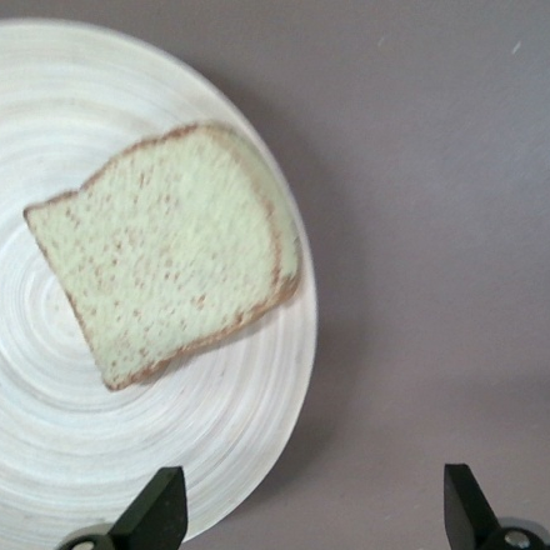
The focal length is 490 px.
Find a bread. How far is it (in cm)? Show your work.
Location: (173, 249)
Endpoints: (125, 150), (221, 339)
Size in pixels = √((221 - 125)² + (339 - 150)²) = 212 px
Physical size ≈ 11.0 cm
Distance = focal length · physical size / size in pixels = 490 · 11.0 / 212 = 25.4 cm
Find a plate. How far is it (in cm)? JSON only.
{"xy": [50, 453], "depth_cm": 29.9}
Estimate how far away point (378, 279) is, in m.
0.291
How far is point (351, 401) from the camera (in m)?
0.300
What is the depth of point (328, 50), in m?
0.279
